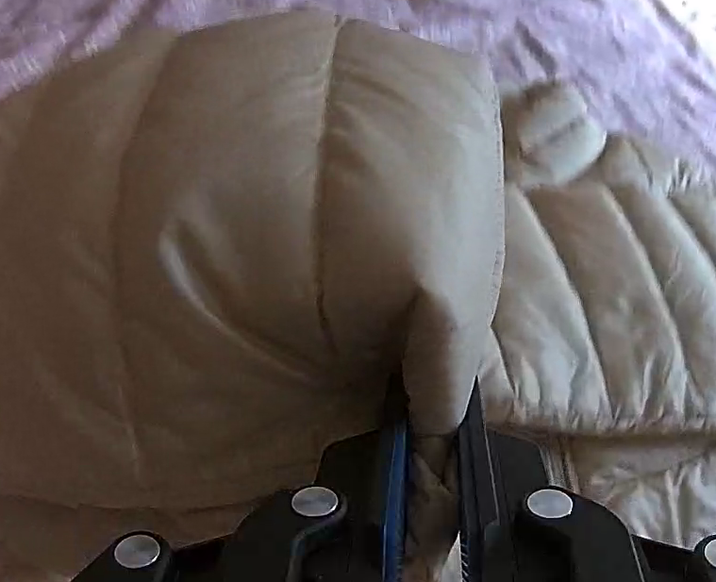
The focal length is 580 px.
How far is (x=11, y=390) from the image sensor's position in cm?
10.6

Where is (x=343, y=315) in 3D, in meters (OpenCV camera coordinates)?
(-0.002, 0.004, 0.097)

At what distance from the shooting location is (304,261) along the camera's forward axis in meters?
0.10

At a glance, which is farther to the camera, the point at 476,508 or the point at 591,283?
the point at 591,283

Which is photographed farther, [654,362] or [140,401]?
[654,362]

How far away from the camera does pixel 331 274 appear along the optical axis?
96 millimetres

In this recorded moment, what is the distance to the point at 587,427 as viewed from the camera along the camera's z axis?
19.6 cm

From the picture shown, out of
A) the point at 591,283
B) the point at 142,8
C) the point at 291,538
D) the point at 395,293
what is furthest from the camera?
the point at 142,8

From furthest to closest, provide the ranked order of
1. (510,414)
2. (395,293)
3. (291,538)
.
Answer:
(510,414), (395,293), (291,538)

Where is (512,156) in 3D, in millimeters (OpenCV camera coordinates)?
(86, -75, 309)

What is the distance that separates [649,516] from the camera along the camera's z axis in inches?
7.63

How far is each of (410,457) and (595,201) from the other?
0.687ft

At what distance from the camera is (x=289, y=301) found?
0.323 ft

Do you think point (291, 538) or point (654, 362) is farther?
point (654, 362)

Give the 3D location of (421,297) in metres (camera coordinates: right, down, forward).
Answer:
(0.010, 0.001, 0.092)

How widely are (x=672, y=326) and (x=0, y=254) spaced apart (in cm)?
24.3

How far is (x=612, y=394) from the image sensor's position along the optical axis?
201mm

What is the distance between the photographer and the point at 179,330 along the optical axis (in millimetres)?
104

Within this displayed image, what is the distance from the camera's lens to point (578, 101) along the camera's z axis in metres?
0.33

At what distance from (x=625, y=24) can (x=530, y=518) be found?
70.1cm

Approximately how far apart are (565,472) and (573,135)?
0.666 ft

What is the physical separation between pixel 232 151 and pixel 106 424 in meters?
0.06

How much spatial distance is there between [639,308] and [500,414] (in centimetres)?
8.6
